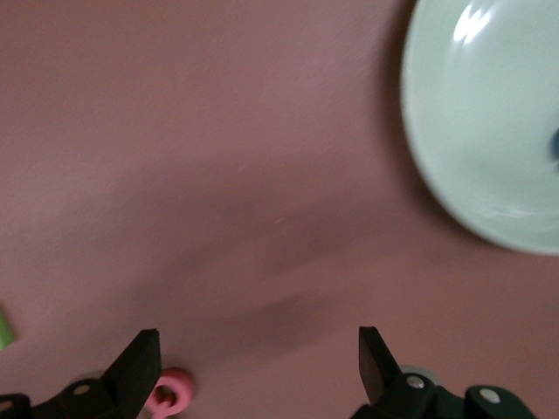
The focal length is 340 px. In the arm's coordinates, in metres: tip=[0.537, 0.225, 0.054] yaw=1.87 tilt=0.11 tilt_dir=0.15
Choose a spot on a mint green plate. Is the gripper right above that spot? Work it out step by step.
Mint green plate: at (480, 72)
Going straight down, the gripper lands at: (265, 282)
Error right in the picture: about 0.125 m
Error up in the picture: about 0.128 m
Picture right, in the arm's axes = (cos(yaw), sin(yaw)) = (cos(1.87), sin(1.87)) = (-0.295, 0.956)
Picture up, in the arm's axes = (-sin(yaw), cos(yaw)) = (-0.956, -0.295)
Move = error right * picture right + error up * picture up = 0.125 * (-0.295, 0.956) + 0.128 * (-0.956, -0.295) = (-0.159, 0.082) m
New position = tip + move = (0.537, 0.225) + (-0.159, 0.082) = (0.378, 0.307) m
Length of the move = sqrt((-0.159)^2 + 0.082^2) = 0.179 m
Lined up (within 0.02 m)? 0.179 >= 0.02, so no
